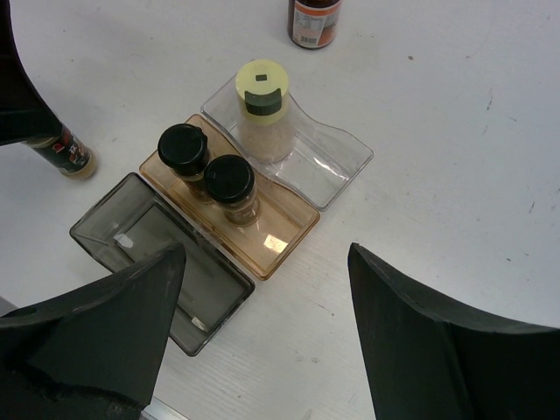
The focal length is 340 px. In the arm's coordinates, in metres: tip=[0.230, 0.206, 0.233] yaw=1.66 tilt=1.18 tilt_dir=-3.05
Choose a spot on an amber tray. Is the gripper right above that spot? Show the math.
Amber tray: at (280, 232)
Going straight down, the gripper lands at: (275, 291)
Error right in the picture ≈ 0.006 m
Error up in the picture ≈ 0.063 m
Picture right, in the arm's axes = (cos(yaw), sin(yaw)) = (cos(1.66), sin(1.66)) = (-0.089, 0.996)
Picture up, in the arm's axes = (-sin(yaw), cos(yaw)) = (-0.996, -0.089)
Move = error right * picture right + error up * picture up = 0.006 * (-0.089, 0.996) + 0.063 * (-0.996, -0.089) = (-0.063, 0.000) m
Goal = tip + move = (0.230, 0.206) + (-0.063, 0.000) = (0.167, 0.206) m
Distance to move = sqrt((-0.063)^2 + 0.000^2) = 0.063 m
Lined up (within 0.02 m)? 0.063 >= 0.02, so no
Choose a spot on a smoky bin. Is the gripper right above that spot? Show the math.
Smoky bin: at (194, 263)
Going straight down, the gripper lands at: (275, 291)
Error right in the picture ≈ -0.085 m
Error up in the picture ≈ 0.028 m
Picture right, in the arm's axes = (cos(yaw), sin(yaw)) = (cos(1.66), sin(1.66)) = (-0.089, 0.996)
Picture up, in the arm's axes = (-sin(yaw), cos(yaw)) = (-0.996, -0.089)
Move = error right * picture right + error up * picture up = -0.085 * (-0.089, 0.996) + 0.028 * (-0.996, -0.089) = (-0.020, -0.087) m
Goal = tip + move = (0.230, 0.206) + (-0.020, -0.087) = (0.210, 0.119) m
Distance to move = sqrt((-0.020)^2 + (-0.087)^2) = 0.089 m
Lined up (within 0.02 m)? 0.089 >= 0.02, so no
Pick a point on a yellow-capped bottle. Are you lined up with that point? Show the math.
Yellow-capped bottle: at (263, 87)
Going straight down, the gripper lands at: (275, 291)
Error right in the picture ≈ -0.010 m
Error up in the picture ≈ 0.161 m
Picture right, in the arm's axes = (cos(yaw), sin(yaw)) = (cos(1.66), sin(1.66)) = (-0.089, 0.996)
Picture up, in the arm's axes = (-sin(yaw), cos(yaw)) = (-0.996, -0.089)
Move = error right * picture right + error up * picture up = -0.010 * (-0.089, 0.996) + 0.161 * (-0.996, -0.089) = (-0.159, -0.024) m
Goal = tip + move = (0.230, 0.206) + (-0.159, -0.024) = (0.071, 0.182) m
Distance to move = sqrt((-0.159)^2 + (-0.024)^2) = 0.161 m
Lined up (within 0.02 m)? 0.161 >= 0.02, so no
